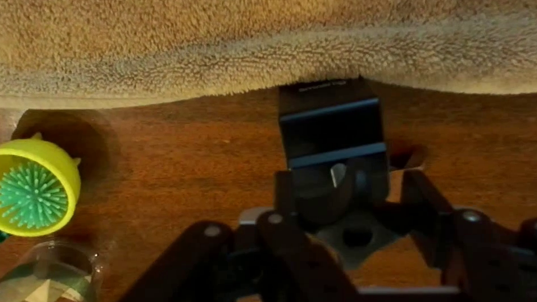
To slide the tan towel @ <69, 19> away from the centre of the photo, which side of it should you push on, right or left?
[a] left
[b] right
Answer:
b
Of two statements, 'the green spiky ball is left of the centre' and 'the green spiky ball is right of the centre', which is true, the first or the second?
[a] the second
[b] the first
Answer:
b
